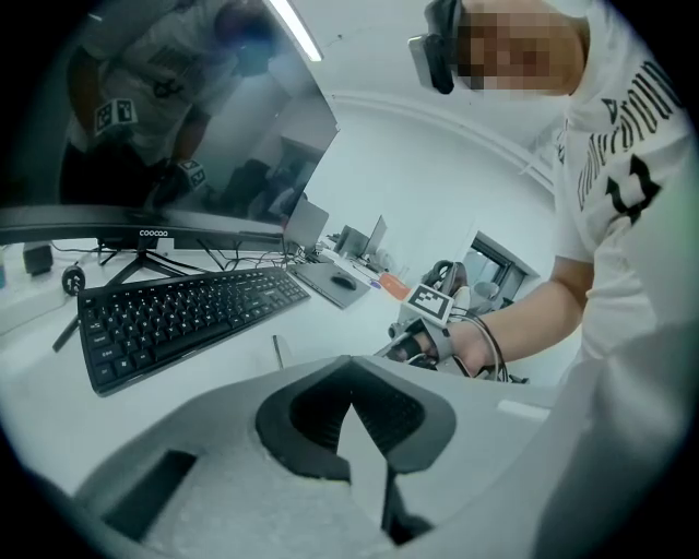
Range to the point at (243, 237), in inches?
I'd say 13.5 inches.

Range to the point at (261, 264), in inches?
I'd say 19.3 inches.

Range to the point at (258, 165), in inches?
I'd say 10.4 inches.

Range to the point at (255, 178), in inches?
I'd say 10.9 inches.

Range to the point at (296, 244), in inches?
I'd say 28.5 inches.

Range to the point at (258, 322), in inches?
I'd say 10.8 inches.

